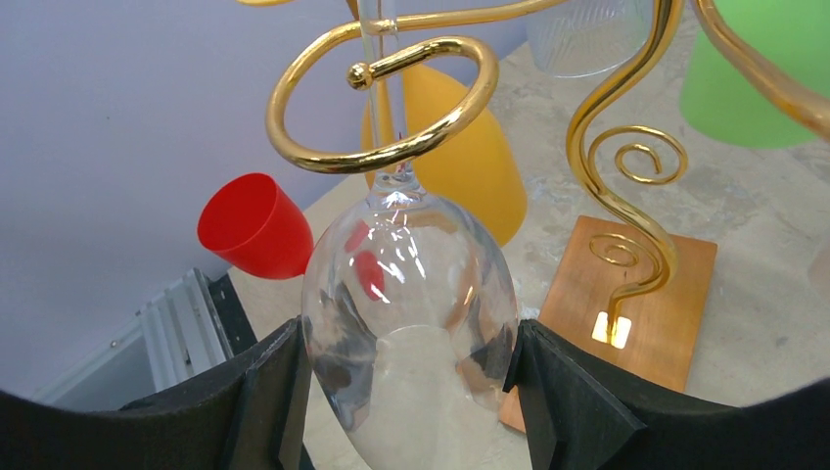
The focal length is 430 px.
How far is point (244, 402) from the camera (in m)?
0.093
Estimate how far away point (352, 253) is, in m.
0.113
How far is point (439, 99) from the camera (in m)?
0.185
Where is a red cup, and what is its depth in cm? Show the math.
Location: (275, 247)
Opposite edges: (237, 266), (283, 192)
Apparent size = √((283 − 237)² + (266 − 192)²) = 87 px
Physical size ≈ 7.4 cm
Depth = focal length × physical size / apparent size = 430 × 7.4 / 87 = 36.6 cm
